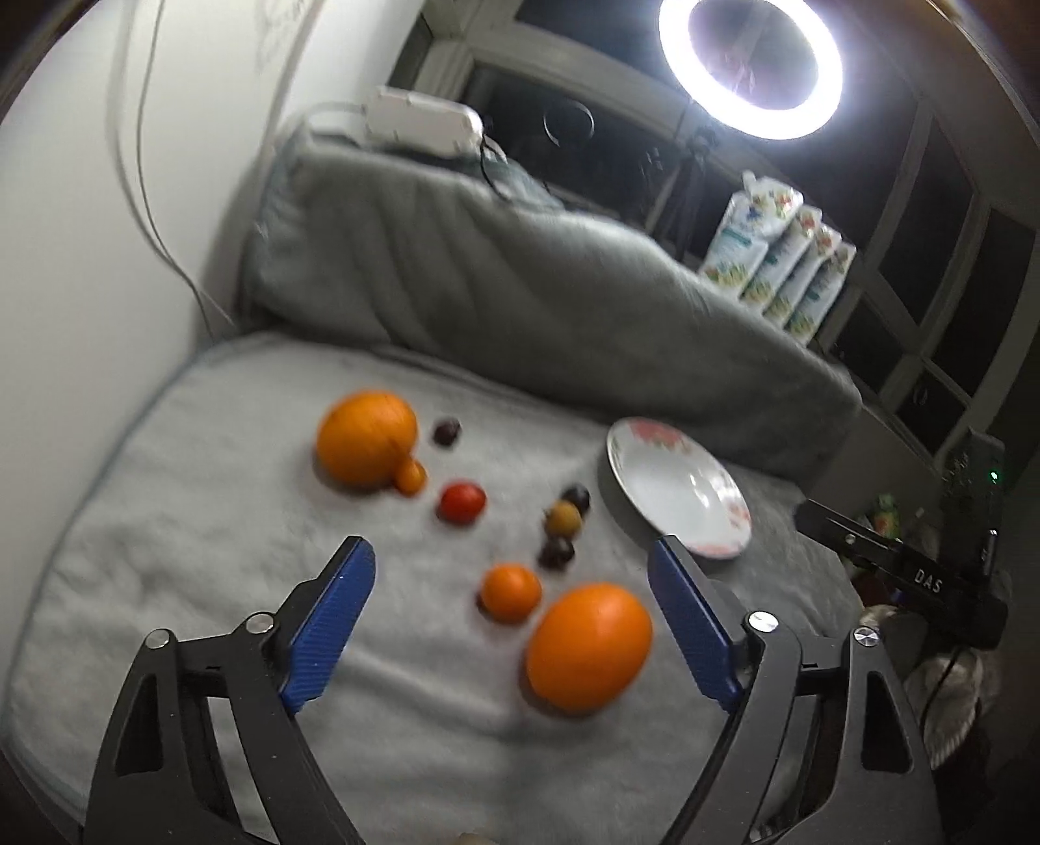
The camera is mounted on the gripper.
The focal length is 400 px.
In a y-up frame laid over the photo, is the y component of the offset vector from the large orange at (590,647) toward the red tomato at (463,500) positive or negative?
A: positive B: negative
A
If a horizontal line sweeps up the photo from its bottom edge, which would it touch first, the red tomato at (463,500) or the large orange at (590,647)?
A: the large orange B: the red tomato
A
